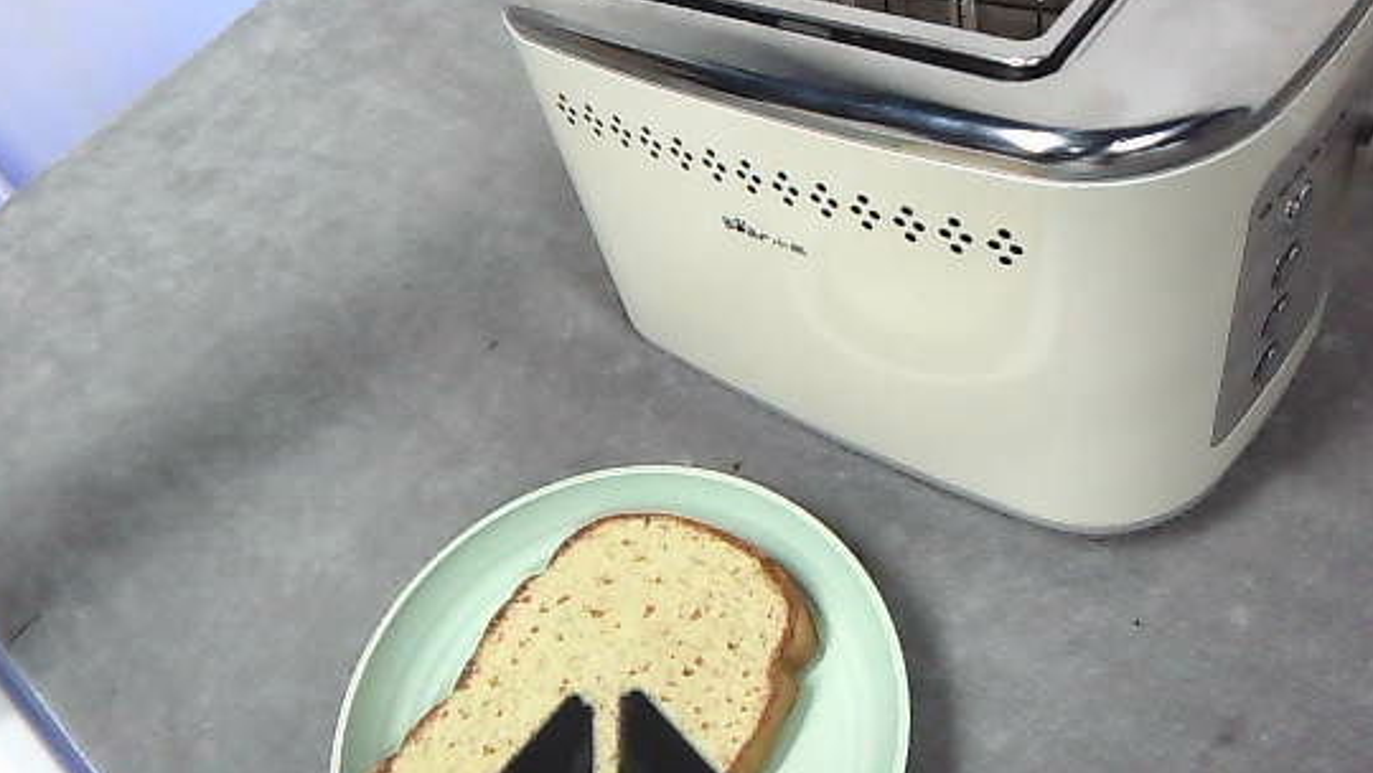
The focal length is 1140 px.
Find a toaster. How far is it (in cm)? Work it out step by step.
Position in the image: (908, 303)
Endpoints: (575, 189), (1341, 189)
Size in the image = 1341 − 575 = 766 px
Actual size ≈ 23.8 cm
Depth = focal length × actual size / size in the image = 1140 × 23.8 / 766 = 35.4 cm
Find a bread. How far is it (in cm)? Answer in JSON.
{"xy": [642, 606], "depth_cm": 41.1}
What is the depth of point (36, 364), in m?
0.648
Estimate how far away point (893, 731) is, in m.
0.363
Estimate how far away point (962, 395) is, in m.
0.356
